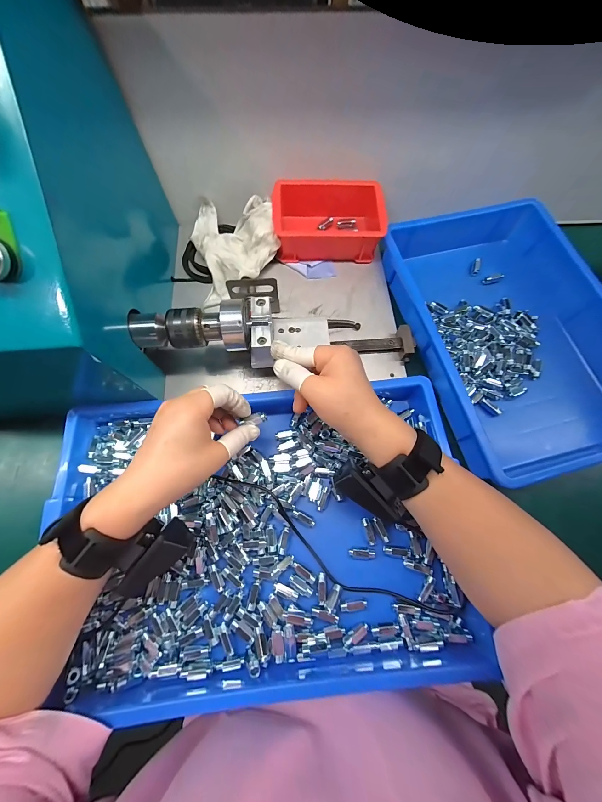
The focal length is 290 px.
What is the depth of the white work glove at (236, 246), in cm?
39.8
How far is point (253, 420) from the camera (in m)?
0.29
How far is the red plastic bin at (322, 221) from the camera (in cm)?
40.7
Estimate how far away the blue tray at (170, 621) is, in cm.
30.8
